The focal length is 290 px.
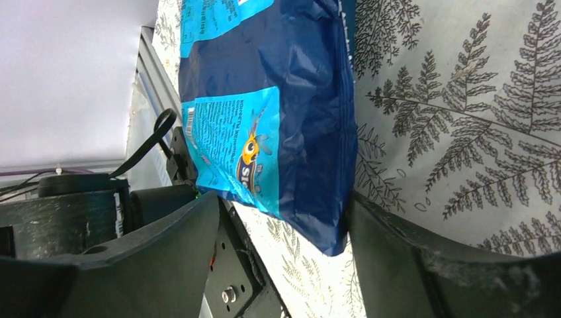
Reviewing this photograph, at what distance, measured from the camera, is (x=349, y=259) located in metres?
0.156

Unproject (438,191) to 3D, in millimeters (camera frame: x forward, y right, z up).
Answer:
(118, 64, -12)

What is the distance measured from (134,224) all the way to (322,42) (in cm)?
19.6

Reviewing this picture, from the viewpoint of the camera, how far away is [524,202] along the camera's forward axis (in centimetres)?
9.6

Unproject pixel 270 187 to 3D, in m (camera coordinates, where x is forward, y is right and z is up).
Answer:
(0.140, -0.006, -0.012)

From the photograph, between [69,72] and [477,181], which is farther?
[69,72]

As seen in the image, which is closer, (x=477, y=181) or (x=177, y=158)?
(x=477, y=181)

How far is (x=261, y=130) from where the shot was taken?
0.471 feet

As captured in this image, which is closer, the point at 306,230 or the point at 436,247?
the point at 436,247

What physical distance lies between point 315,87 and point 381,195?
0.060 m

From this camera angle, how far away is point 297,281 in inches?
7.55

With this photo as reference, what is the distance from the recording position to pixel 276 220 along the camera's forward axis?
0.669 feet

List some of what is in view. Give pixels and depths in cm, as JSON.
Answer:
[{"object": "glossy blue plastic candy bag", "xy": [278, 99], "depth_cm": 13.3}]

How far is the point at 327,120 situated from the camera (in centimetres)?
12.5

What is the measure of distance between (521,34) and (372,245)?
8.7cm

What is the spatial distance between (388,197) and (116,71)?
1.587 ft

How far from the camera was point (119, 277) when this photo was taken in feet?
0.200

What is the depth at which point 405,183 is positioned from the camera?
129 mm
